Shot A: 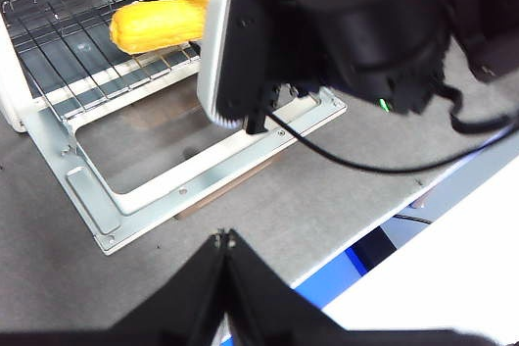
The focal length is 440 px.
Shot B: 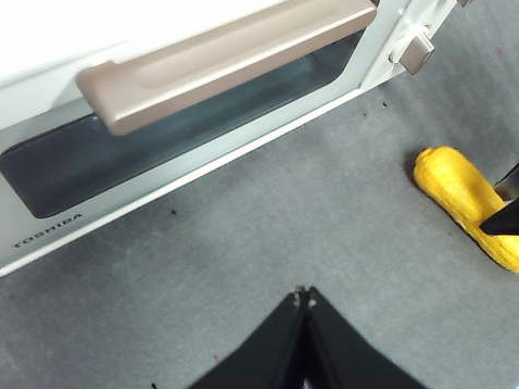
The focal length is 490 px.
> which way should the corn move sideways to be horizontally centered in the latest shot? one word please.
left
